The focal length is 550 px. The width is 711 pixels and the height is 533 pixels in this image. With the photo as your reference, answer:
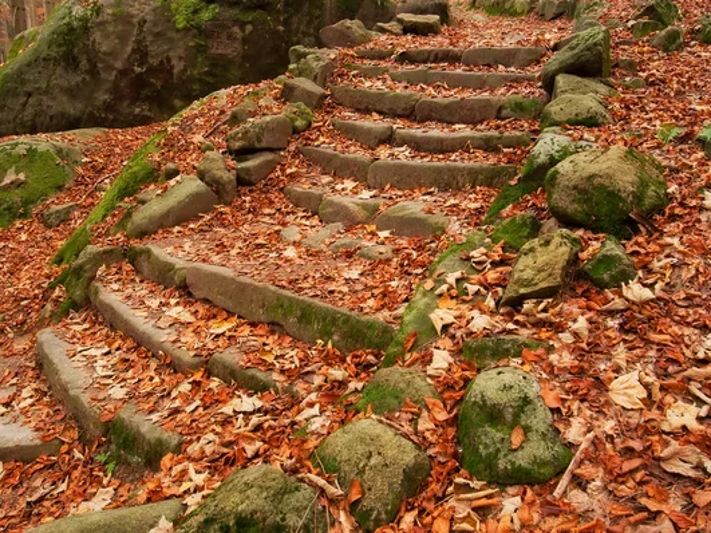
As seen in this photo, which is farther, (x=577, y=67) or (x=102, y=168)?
(x=102, y=168)

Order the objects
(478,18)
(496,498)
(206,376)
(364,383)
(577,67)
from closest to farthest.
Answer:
(496,498), (364,383), (206,376), (577,67), (478,18)

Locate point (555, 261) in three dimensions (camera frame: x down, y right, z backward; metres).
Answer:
(-0.03, 1.21, -3.34)

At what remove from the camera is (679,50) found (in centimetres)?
737

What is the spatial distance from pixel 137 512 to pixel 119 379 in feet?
6.00

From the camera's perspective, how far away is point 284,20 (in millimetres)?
10417

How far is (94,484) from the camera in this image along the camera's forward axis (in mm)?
3648

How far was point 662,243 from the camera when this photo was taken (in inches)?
139

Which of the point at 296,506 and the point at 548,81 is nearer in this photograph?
the point at 296,506

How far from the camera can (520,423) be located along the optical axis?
8.32ft

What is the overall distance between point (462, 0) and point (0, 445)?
52.1 feet

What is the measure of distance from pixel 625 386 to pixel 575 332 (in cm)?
42

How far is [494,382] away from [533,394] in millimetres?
187

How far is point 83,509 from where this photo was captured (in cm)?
334

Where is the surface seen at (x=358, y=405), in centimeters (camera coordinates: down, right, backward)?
(79, 1, -310)

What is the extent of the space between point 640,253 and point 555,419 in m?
1.51

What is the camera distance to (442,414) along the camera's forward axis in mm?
2791

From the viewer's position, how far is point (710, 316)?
299 centimetres

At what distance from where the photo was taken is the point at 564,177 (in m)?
3.87

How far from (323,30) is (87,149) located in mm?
4756

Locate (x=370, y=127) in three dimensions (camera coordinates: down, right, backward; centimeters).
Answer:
(-172, 18, -676)

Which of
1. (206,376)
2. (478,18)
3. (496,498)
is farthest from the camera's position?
(478,18)
